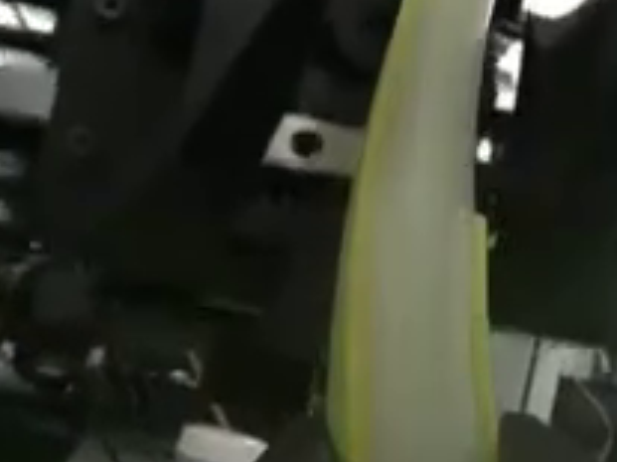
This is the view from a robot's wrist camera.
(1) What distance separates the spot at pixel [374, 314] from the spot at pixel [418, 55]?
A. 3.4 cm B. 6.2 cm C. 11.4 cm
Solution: A
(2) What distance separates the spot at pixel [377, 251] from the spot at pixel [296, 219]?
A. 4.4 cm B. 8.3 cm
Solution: B
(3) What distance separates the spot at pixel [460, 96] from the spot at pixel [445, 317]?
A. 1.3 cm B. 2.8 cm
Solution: B
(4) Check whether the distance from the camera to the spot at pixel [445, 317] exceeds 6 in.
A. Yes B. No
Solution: B
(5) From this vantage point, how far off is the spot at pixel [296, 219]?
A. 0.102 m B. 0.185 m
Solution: B
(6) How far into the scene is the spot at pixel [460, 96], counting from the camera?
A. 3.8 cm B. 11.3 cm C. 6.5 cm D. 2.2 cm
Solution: B
